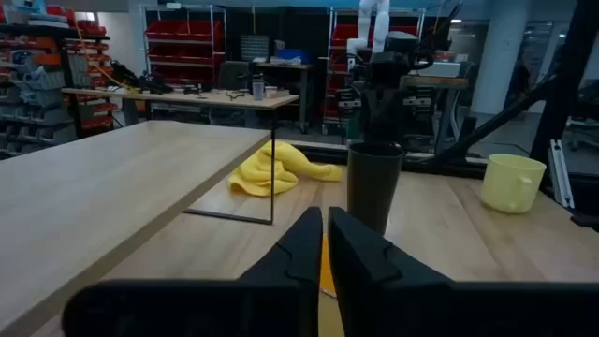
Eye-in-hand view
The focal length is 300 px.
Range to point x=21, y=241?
17 centimeters.
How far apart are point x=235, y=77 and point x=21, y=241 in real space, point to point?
355 centimeters.
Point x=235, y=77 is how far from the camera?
348 centimeters.
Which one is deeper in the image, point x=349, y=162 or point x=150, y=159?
Point x=349, y=162.
